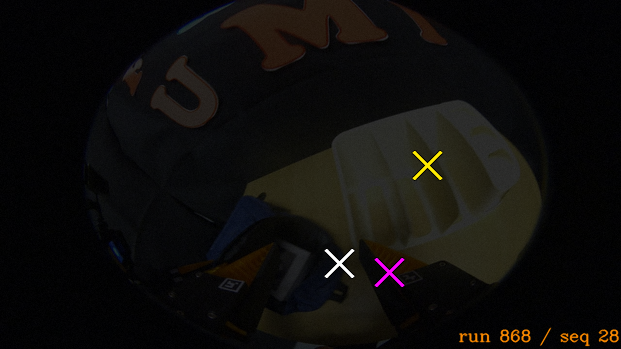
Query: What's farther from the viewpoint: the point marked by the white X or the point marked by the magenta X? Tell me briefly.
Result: The point marked by the white X, it's more distant.
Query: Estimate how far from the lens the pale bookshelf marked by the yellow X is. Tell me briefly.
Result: The depth is 0.319 meters.
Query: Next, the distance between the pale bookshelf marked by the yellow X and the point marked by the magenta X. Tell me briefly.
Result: 0.365 meters
